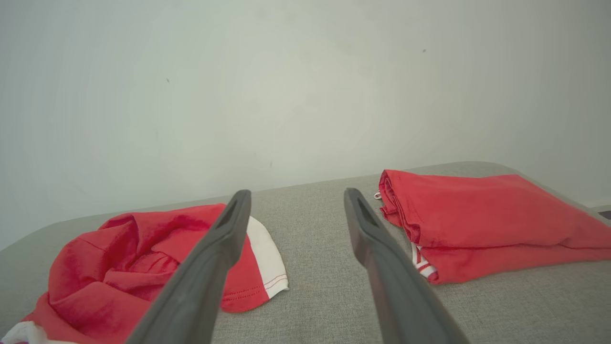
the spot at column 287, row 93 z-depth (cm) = 53.9
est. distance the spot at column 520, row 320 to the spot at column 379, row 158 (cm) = 45.4
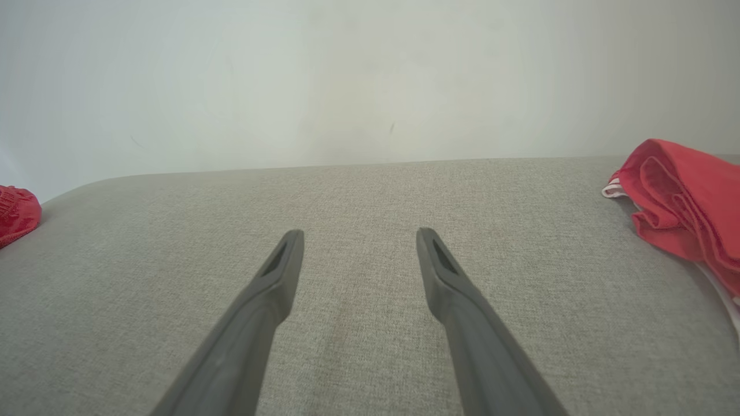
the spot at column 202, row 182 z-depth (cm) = 36.0
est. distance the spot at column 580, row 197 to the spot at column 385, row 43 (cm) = 34.5
